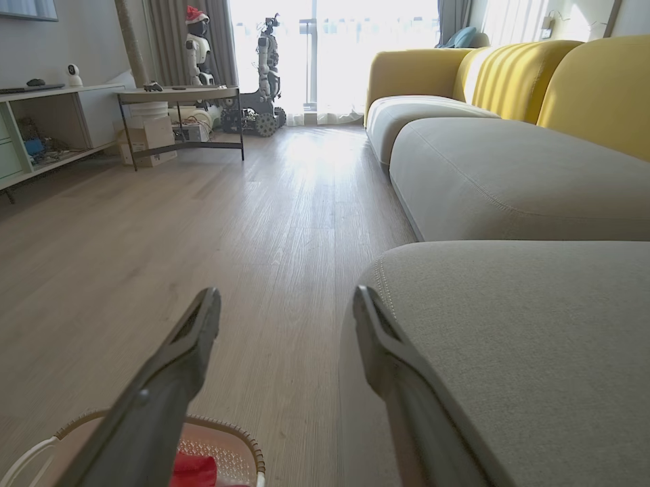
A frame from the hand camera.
In terms of distance to the camera, between the surface at (126, 279) and the surface at (51, 107) the larger belongs to the surface at (51, 107).
In terms of distance to the camera, between the surface at (596, 438) and the surface at (108, 231) the larger belongs to the surface at (108, 231).
In terms of distance to the camera, between the surface at (625, 437) and the surface at (542, 61) the larger belongs to the surface at (542, 61).
The estimated depth of the surface at (602, 409) from the camera is 25.7 centimetres.
The estimated distance from the surface at (108, 231) to the surface at (596, 438) is 156.2 centimetres.
